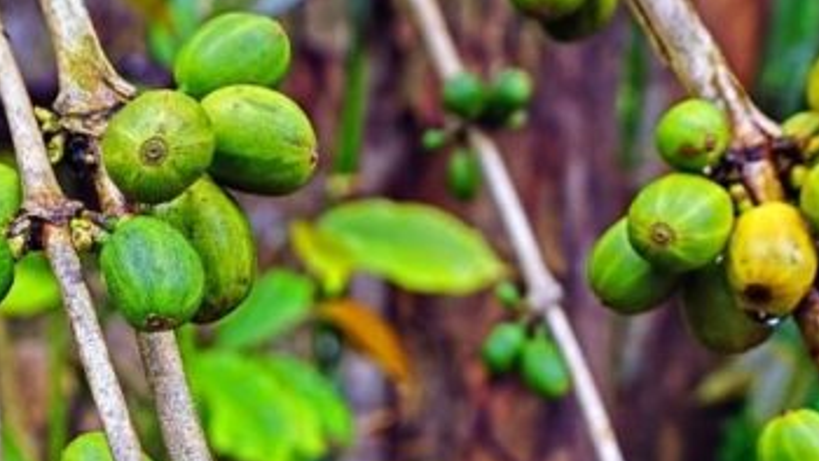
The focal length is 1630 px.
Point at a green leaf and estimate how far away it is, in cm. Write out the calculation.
Position in the image: (410, 246)
Edge pixels: (319, 221), (501, 272)
Span in pixels = sqrt((501 - 319)^2 + (272 - 221)^2) = 189 px
Actual span ≈ 4.2 cm
Distance = focal length * actual span / span in pixels = 1630 * 4.2 / 189 = 36.2 cm
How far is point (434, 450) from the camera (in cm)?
48.7
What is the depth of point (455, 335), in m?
0.48
